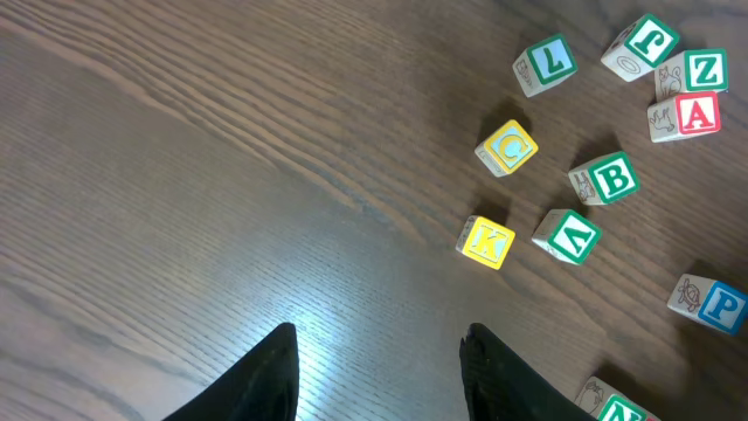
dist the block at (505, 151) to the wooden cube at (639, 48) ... 12 cm.
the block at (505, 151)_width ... 4 cm.
